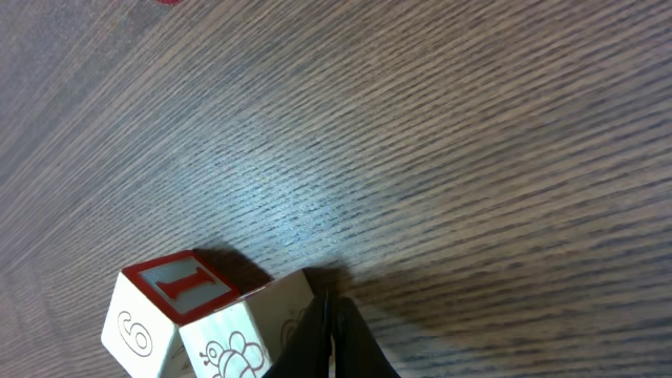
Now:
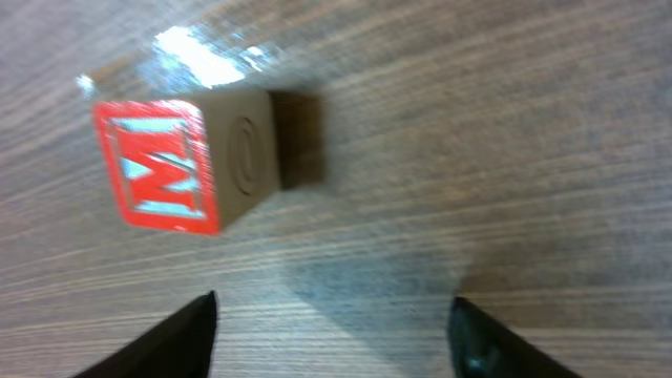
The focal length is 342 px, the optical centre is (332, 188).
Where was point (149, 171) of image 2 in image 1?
out of view
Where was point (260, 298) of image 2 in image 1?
out of view
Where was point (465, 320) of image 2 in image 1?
on the gripper
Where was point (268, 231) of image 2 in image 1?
out of view
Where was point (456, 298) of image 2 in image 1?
on the gripper
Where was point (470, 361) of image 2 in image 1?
on the gripper
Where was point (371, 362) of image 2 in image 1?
out of view
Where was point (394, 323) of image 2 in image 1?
out of view
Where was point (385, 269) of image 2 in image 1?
out of view
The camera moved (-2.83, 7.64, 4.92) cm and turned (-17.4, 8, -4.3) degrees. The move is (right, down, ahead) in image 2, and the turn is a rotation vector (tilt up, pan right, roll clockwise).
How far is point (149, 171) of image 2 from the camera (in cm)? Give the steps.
Match in image 1: out of view, so can't triangulate
Depth ~ 7.5 cm
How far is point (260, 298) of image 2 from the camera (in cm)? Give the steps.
Match in image 1: out of view, so can't triangulate
Depth ~ 12.0 cm
